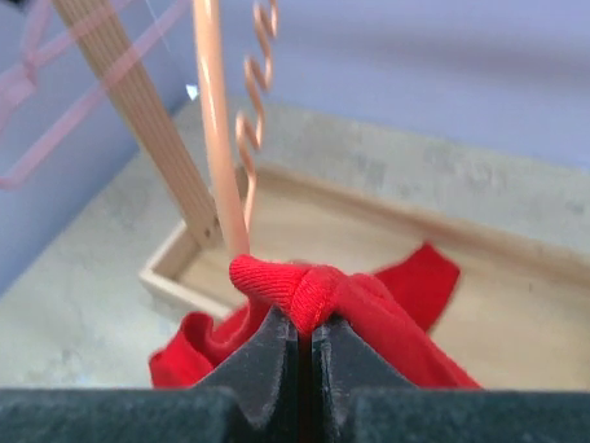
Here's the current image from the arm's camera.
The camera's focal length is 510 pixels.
Which one is more distant from the lens: point (427, 166) or the spot seen at (379, 303)? point (427, 166)
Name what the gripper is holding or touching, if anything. a piece of red fabric
From the camera, how far is point (461, 40)? approx. 0.649m
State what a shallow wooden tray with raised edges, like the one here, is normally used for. It is normally used for holding items and keeping them from sliding off.
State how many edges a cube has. A cube has twelve edges.
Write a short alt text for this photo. A dark gripper pinches red cloth beside an upright post and a shallow wooden tray.
